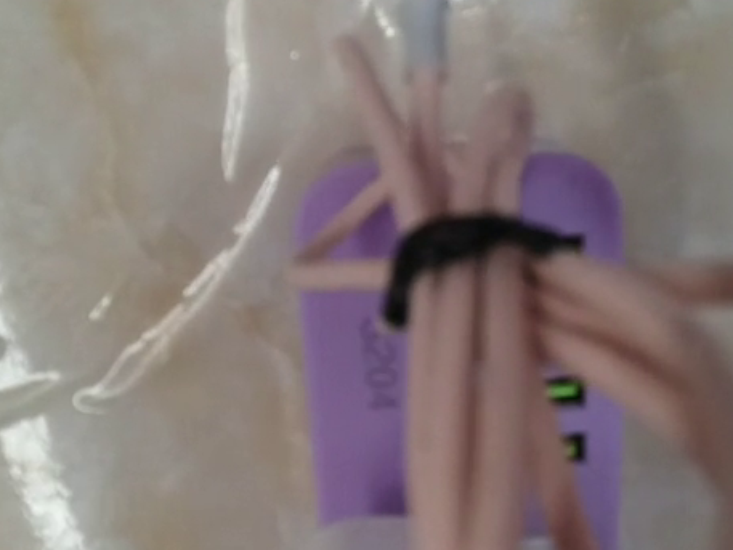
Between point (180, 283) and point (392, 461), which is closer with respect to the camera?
point (392, 461)

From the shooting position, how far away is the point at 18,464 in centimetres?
15.8

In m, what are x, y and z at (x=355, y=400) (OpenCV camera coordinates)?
(-0.002, 0.019, 0.121)

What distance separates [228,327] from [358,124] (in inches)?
1.76

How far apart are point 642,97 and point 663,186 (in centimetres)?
1.7

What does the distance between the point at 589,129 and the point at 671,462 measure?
6.9 cm

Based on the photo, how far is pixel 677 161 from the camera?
0.14m

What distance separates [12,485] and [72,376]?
2.9 cm

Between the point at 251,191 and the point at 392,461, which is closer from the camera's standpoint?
the point at 392,461

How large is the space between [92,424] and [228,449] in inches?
1.08

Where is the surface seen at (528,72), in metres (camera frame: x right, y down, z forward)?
(0.029, -0.036, 0.142)

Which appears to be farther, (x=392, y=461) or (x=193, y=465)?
(x=193, y=465)

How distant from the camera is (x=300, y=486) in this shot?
158 mm

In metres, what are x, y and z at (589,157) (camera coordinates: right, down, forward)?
(0.041, -0.021, 0.145)

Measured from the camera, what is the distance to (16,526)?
0.527ft

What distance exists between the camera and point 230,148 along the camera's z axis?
0.14 meters

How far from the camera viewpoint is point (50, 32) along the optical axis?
140mm

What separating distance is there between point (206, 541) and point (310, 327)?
0.07 m

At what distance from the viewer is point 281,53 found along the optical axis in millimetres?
141

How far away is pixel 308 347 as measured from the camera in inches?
4.72

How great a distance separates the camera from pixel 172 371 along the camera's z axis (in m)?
0.15
